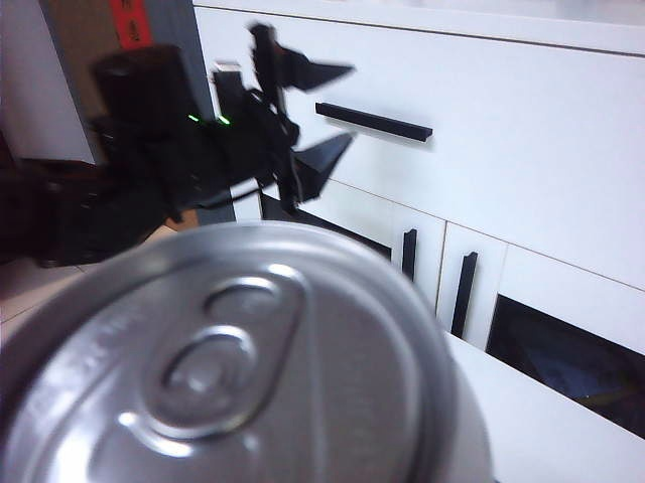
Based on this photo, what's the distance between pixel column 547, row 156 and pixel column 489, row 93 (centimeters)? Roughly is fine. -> 8
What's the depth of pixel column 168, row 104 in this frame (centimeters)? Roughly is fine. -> 30
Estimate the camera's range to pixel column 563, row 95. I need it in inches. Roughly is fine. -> 15
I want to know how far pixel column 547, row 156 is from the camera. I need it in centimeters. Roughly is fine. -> 41
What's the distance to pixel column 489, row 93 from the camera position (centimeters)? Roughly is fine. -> 42
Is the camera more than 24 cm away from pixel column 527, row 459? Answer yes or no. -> yes
